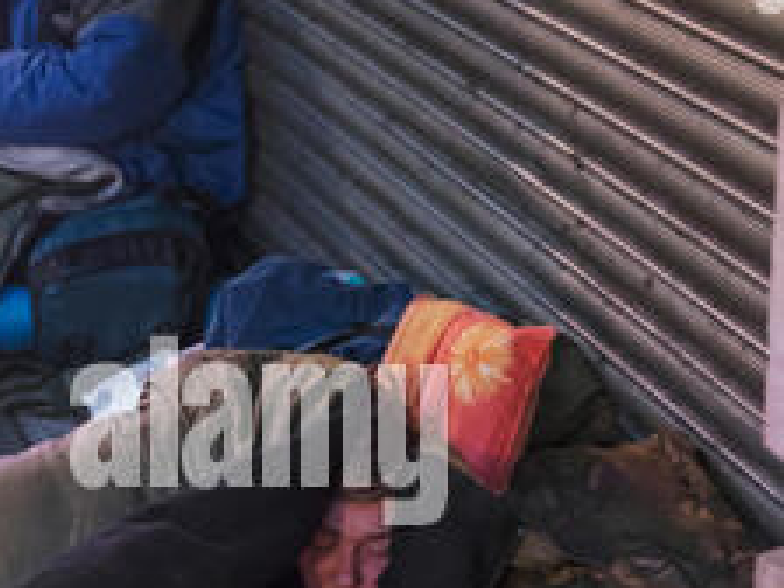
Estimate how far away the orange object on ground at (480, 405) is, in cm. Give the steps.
Opposite edges: (544, 326), (496, 492)
Actual span ≈ 29.6 cm
Span in pixels = √((544 - 496)² + (492 - 326)²) = 173 px
Focal length ≈ 1830 px
Depth = focal length × actual span / span in pixels = 1830 × 29.6 / 173 = 313.1 cm
